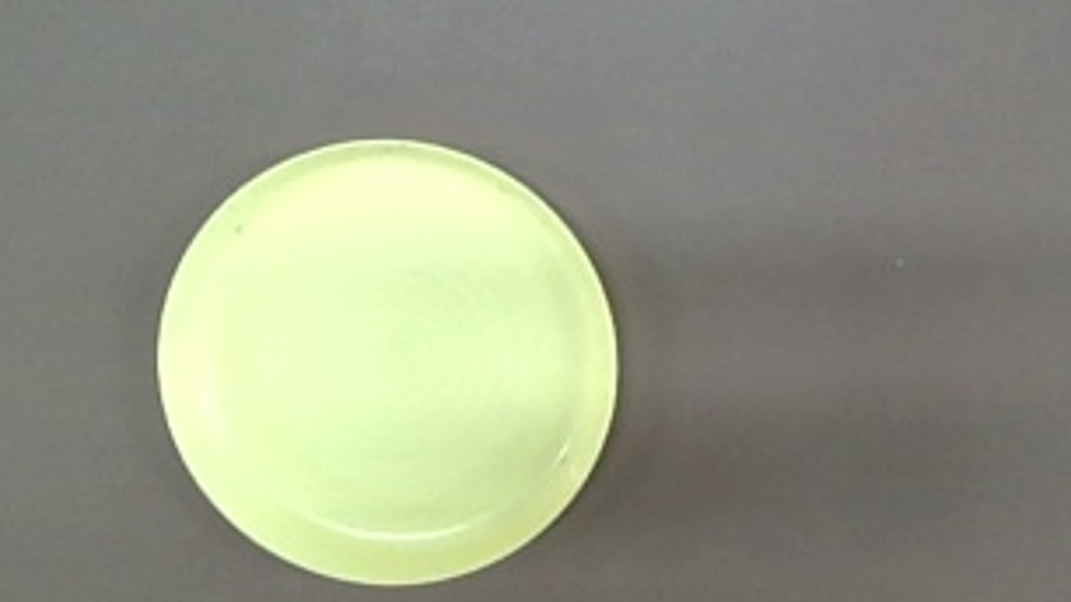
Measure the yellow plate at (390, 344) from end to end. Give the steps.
True size ≈ 18.5 cm
Opposite edges: (159, 362), (614, 362)
Size in pixels = 614 − 159 = 455 px
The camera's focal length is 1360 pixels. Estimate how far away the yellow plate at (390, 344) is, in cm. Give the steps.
Distance = focal length × true size / size in pixels = 1360 × 18.5 / 455 = 55.3 cm
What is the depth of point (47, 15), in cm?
54.4
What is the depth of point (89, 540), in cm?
57.3
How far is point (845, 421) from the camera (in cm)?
57.3
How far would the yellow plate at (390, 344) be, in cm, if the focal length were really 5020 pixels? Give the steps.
Distance = focal length × true size / size in pixels = 5020 × 18.5 / 455 = 204.1 cm
